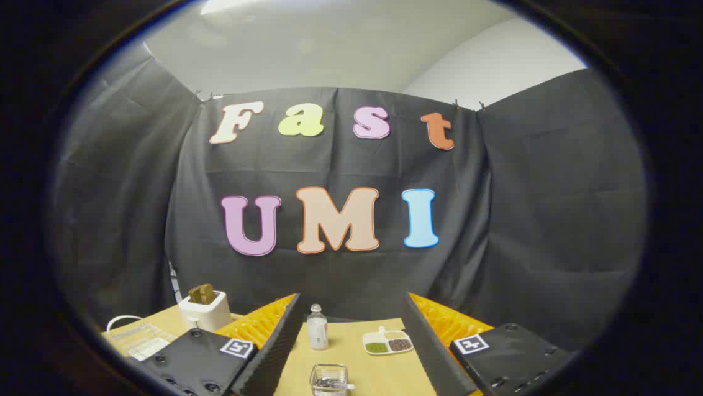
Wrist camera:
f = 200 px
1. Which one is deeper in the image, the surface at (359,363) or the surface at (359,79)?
the surface at (359,79)
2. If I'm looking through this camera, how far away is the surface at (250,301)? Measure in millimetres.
roughly 746 millimetres
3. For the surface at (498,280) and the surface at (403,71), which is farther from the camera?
the surface at (403,71)
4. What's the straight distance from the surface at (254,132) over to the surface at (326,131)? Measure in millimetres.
roughly 379 millimetres
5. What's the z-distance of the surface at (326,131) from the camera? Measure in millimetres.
roughly 957 millimetres
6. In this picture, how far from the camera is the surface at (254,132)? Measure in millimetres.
roughly 925 millimetres
